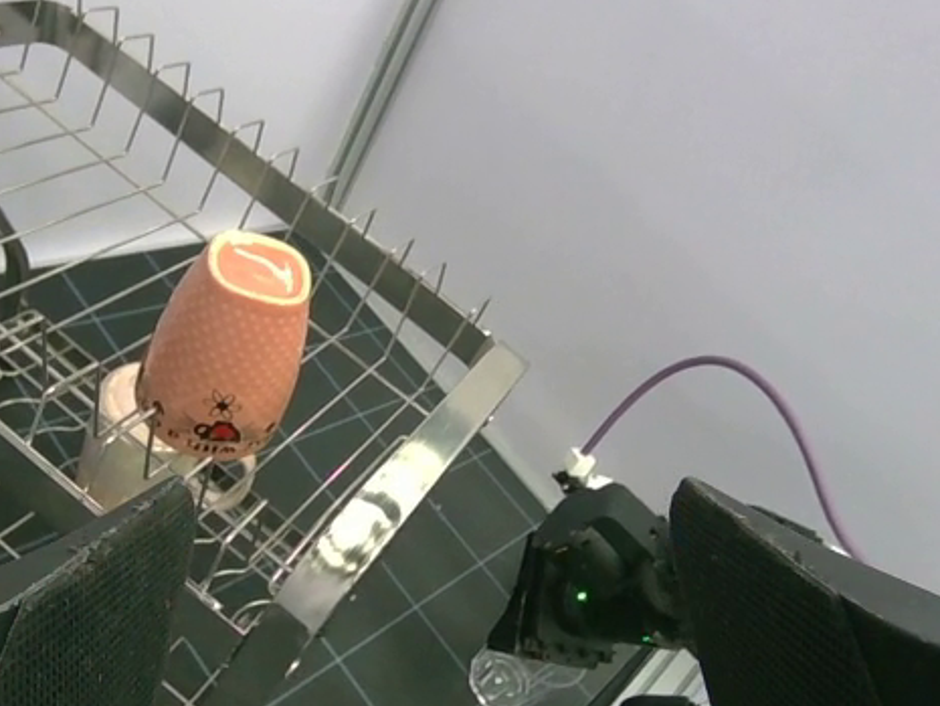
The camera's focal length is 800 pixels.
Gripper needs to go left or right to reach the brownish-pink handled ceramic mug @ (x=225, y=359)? Left.
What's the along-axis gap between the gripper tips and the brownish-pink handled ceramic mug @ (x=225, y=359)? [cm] Around 14.0 cm.
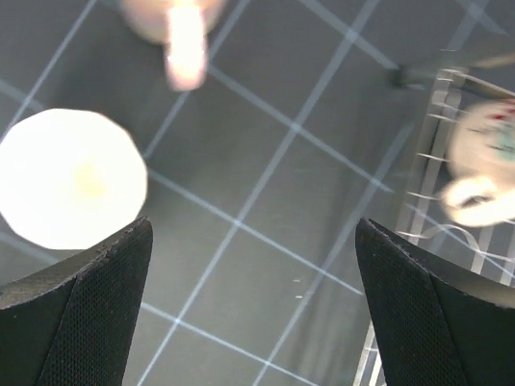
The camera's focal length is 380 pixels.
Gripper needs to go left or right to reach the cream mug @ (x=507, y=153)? Right.
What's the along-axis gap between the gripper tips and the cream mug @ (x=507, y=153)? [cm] Around 12.3 cm.
